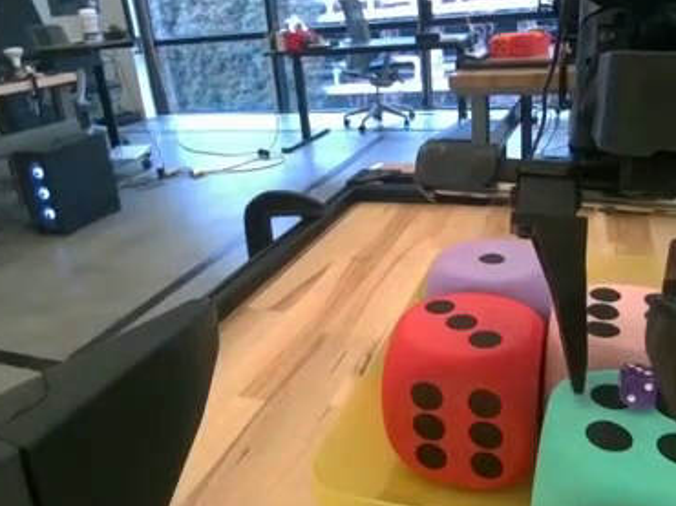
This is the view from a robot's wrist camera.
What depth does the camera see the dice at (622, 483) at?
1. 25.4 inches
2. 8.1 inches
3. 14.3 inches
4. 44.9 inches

2. 8.1 inches

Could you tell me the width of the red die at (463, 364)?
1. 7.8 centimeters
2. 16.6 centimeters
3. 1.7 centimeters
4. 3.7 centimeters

1. 7.8 centimeters

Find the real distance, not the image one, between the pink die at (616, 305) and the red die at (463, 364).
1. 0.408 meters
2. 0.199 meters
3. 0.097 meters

3. 0.097 meters

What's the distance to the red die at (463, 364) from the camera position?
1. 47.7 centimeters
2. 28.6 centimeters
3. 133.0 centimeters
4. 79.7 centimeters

2. 28.6 centimeters

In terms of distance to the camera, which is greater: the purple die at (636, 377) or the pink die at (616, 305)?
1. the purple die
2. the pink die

2. the pink die

